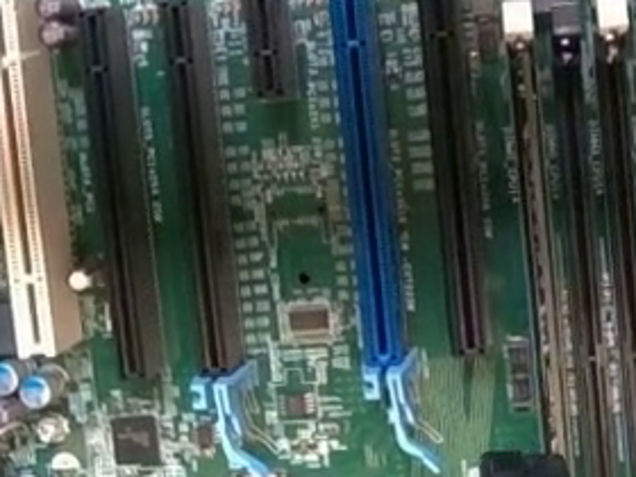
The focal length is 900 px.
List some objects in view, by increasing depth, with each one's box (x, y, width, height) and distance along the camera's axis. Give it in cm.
- black memory slot: [509, 43, 61, 411]; 20.9 cm
- black memory slot: [161, 0, 84, 373]; 21.0 cm
- black expansion slot: [80, 7, 84, 370]; 21.5 cm

